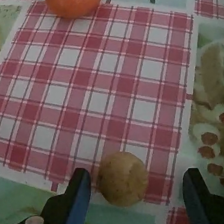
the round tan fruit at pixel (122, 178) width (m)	0.023
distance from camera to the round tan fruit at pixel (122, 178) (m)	0.104
